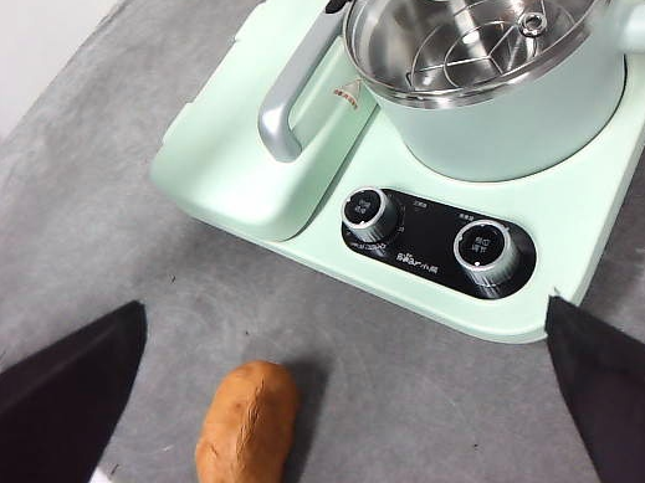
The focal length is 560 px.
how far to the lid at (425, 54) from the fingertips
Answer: approximately 10.5 in
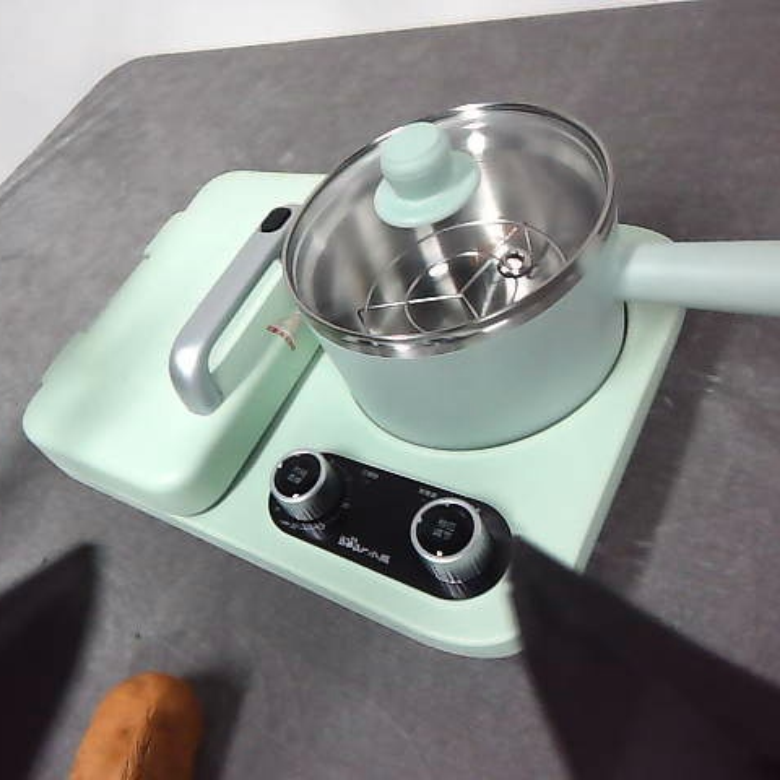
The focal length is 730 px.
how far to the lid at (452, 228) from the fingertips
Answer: approximately 9.6 in
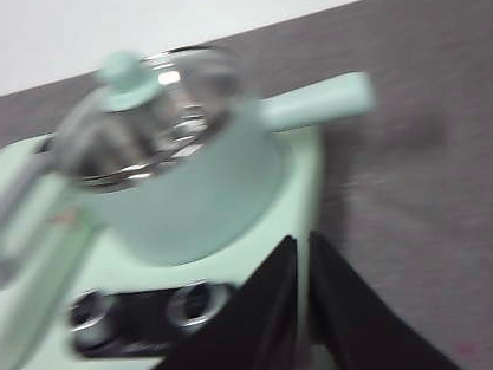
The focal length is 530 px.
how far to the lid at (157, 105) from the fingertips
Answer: approximately 11.0 in
